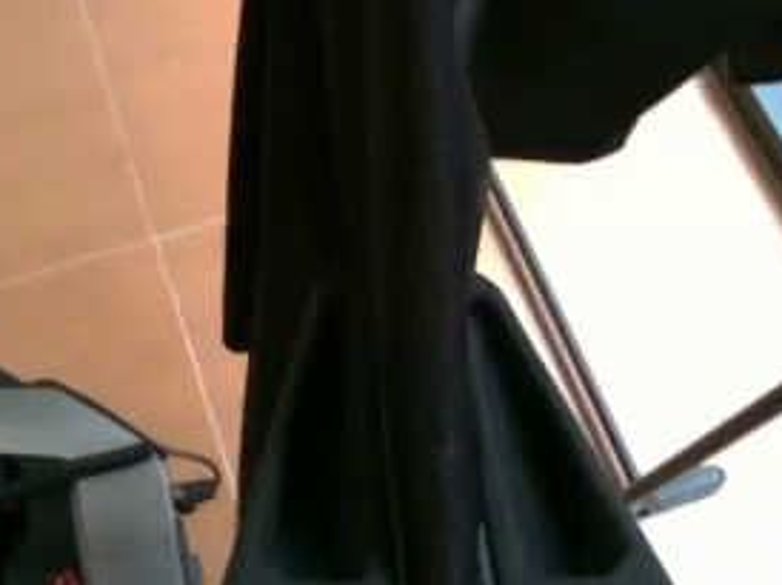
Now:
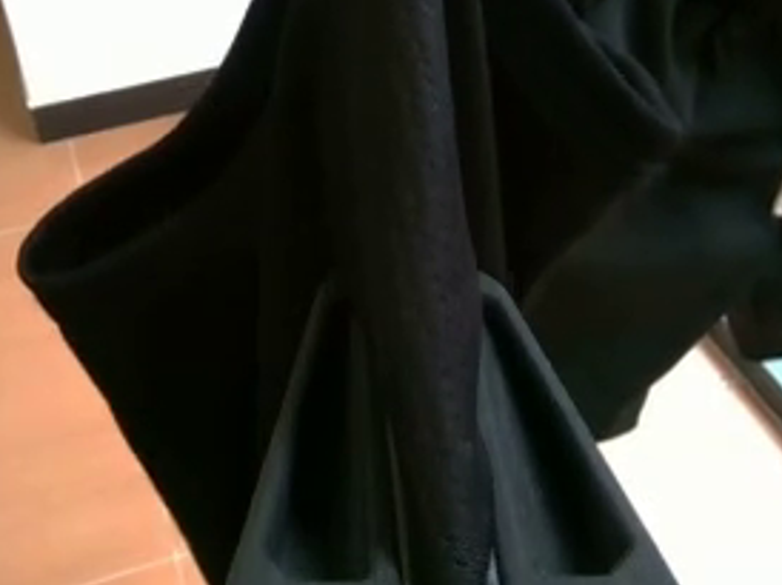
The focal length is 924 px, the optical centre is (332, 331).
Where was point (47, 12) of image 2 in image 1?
out of view
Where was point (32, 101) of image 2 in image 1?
out of view
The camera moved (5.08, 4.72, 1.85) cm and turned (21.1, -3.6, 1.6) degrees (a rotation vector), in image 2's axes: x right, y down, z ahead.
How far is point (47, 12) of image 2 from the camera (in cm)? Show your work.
Match in image 1: out of view, so can't triangulate
Depth by eye: about 177.6 cm
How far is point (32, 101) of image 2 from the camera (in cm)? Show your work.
Match in image 1: out of view, so can't triangulate
Depth by eye: about 188.3 cm
